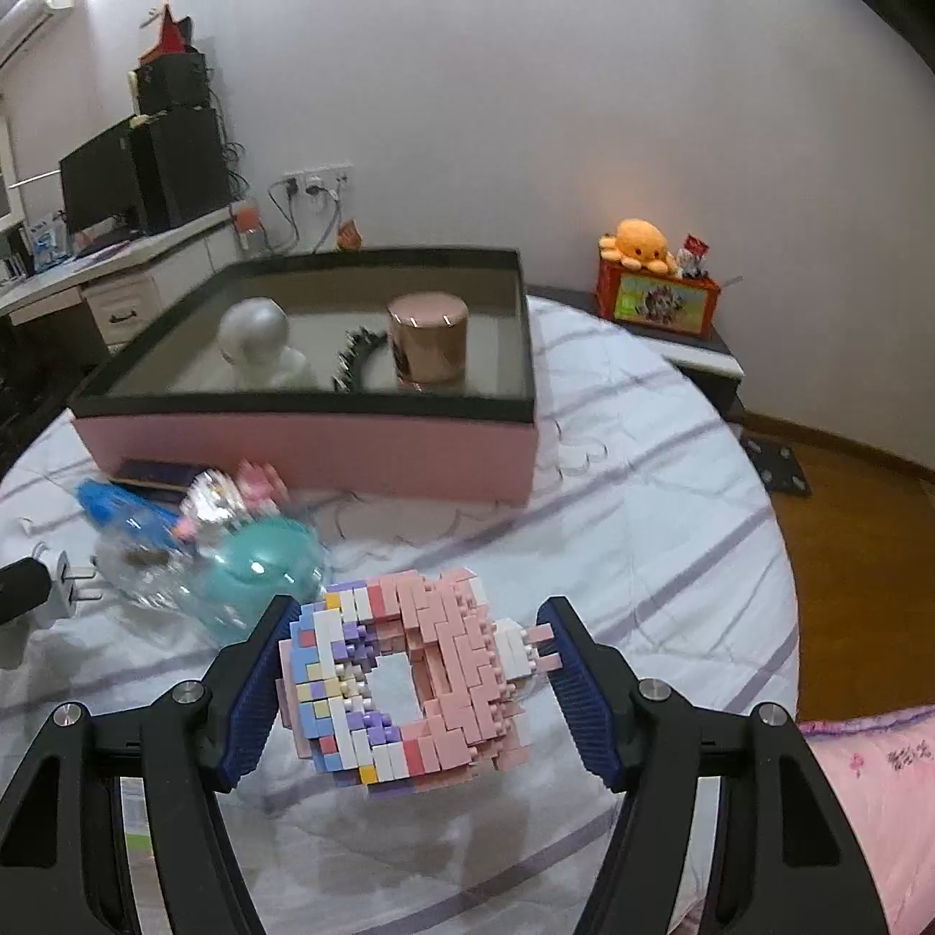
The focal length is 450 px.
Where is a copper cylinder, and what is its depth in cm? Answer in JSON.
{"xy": [427, 323], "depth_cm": 23.0}
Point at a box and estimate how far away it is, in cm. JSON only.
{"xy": [651, 300], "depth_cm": 96.8}
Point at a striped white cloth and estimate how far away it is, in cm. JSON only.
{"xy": [647, 521], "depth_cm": 19.5}
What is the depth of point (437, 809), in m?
0.118
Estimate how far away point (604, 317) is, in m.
1.058
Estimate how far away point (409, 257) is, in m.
0.349
